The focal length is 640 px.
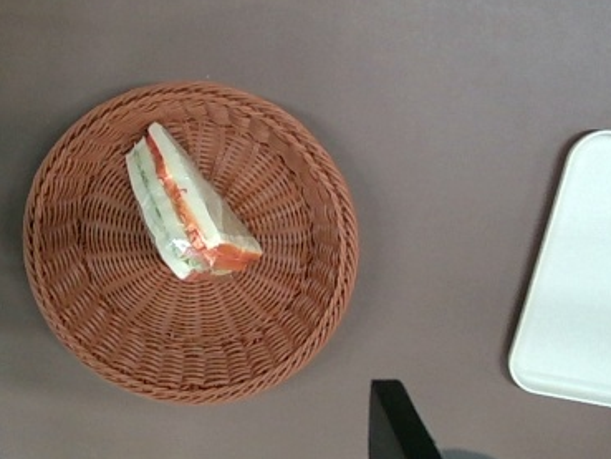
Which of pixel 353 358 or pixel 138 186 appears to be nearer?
pixel 138 186

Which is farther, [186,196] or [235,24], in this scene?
[235,24]

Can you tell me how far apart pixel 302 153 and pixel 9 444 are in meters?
0.44

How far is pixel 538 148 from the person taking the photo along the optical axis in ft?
1.98

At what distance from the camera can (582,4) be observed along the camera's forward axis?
0.57m

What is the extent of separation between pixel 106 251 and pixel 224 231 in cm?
16.4

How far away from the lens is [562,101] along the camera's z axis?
59.3cm

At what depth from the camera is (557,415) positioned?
679 millimetres

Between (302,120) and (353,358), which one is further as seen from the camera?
(353,358)

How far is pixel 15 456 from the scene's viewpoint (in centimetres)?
67.7

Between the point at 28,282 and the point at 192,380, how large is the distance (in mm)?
189

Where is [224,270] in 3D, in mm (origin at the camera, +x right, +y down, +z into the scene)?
(-70, 35, 551)

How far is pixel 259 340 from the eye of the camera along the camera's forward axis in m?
0.62

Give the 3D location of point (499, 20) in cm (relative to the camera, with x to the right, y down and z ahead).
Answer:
(17.3, -18.7, 57.1)

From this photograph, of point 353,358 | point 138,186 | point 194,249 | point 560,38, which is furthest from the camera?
point 353,358

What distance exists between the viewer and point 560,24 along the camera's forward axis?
57.4 cm

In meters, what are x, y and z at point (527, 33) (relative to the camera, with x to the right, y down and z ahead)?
(0.199, -0.176, 0.575)

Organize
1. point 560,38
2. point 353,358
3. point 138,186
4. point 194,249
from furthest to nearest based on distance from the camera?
1. point 353,358
2. point 560,38
3. point 138,186
4. point 194,249

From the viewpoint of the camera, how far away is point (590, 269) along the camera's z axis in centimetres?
63.5

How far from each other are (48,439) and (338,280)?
0.36 m

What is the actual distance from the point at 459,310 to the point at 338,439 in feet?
0.60

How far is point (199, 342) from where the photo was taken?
0.63 m

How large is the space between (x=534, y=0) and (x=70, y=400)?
0.59 meters
